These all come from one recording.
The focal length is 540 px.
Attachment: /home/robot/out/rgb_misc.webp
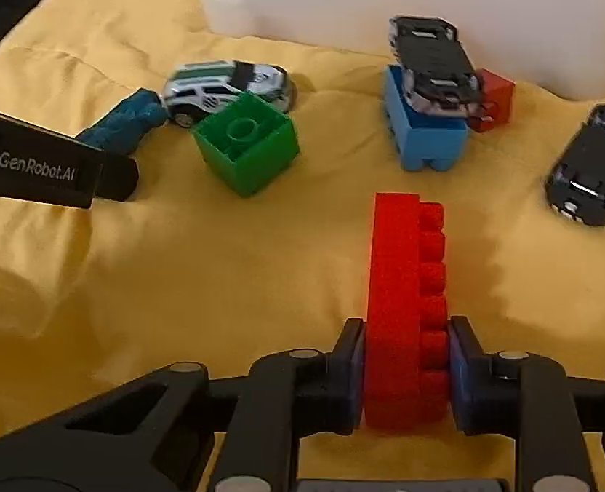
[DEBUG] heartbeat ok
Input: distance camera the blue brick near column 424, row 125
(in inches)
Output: 7.9 in
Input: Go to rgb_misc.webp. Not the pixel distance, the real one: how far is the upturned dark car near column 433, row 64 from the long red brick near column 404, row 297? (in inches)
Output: 4.4 in
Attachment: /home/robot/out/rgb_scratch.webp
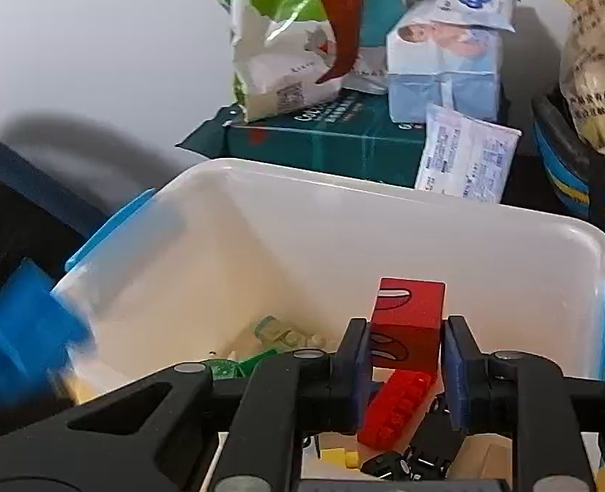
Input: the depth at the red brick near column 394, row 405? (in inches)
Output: 13.0 in
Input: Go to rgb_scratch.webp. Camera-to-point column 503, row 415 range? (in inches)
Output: 3.5 in
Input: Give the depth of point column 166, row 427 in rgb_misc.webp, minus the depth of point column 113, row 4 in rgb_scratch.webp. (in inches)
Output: -27.3 in
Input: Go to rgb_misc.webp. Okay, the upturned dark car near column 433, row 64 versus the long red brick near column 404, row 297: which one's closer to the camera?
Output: the long red brick
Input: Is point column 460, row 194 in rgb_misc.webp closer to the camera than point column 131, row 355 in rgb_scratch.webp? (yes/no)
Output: yes
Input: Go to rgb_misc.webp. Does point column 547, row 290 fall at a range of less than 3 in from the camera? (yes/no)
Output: no
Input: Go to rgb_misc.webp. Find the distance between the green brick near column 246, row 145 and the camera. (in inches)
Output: 8.5 in
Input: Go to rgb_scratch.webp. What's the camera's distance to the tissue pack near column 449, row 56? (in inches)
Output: 17.5 in
